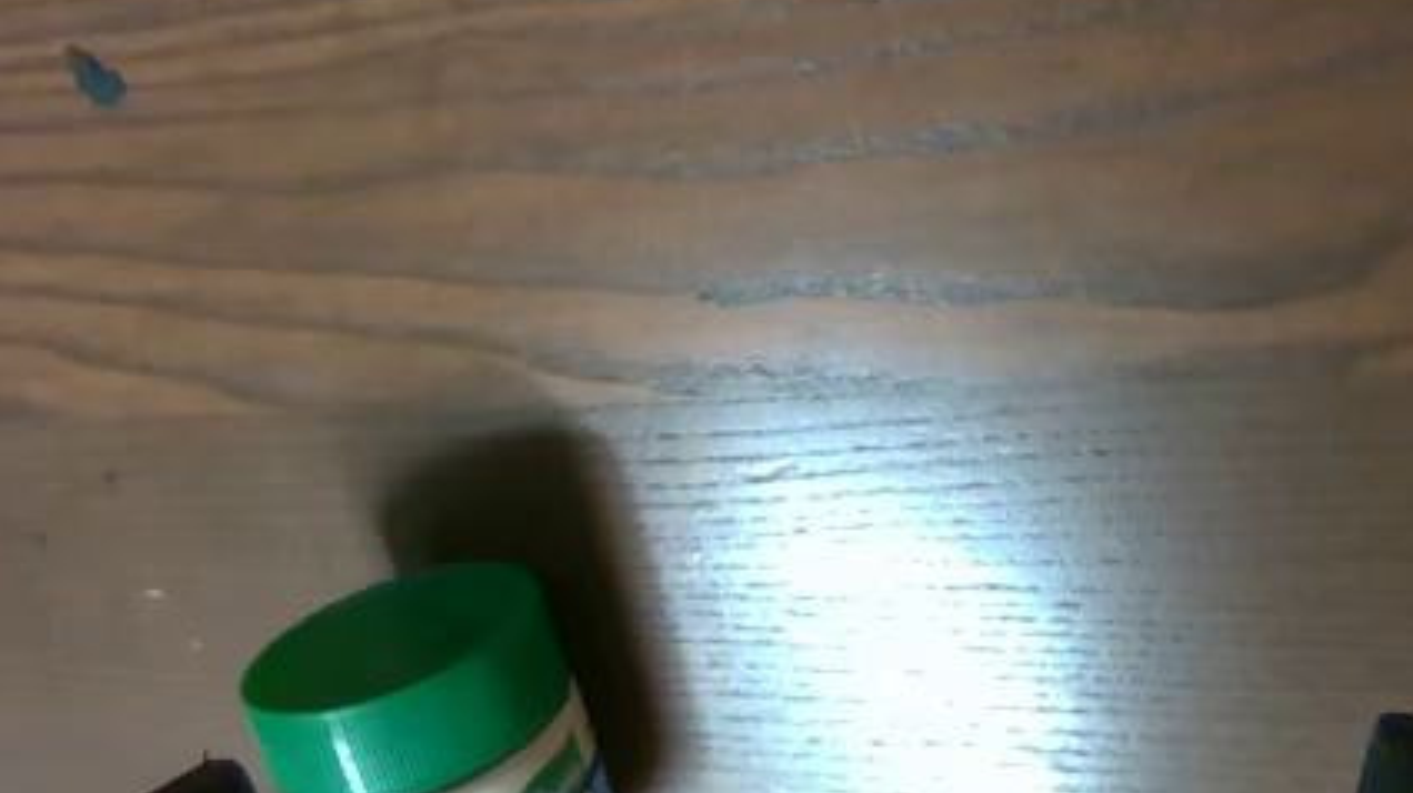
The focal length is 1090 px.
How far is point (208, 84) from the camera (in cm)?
23.6
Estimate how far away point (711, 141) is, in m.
0.21
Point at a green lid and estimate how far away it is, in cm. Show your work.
Pixel: (411, 681)
Edges: (256, 742), (551, 636)
Size in the image = √((551 − 256)² + (742 − 636)²) = 313 px
Real size ≈ 6.0 cm
Depth = focal length × real size / size in the image = 1090 × 6.0 / 313 = 20.9 cm
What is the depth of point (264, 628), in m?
0.29
